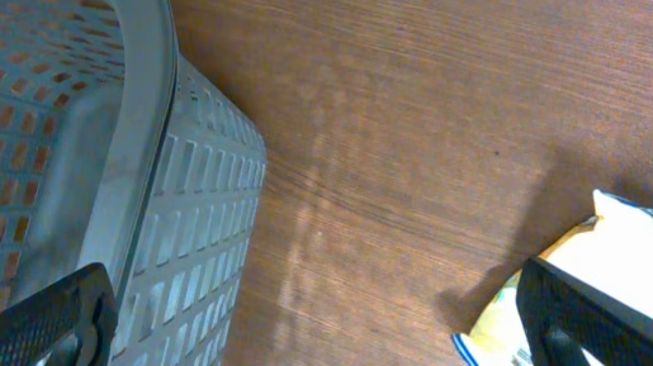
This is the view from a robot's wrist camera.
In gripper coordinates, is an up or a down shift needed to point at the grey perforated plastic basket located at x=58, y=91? down
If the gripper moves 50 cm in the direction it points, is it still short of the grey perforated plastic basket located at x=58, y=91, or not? no
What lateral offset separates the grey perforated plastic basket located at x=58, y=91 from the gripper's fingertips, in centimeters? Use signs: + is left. 26.7
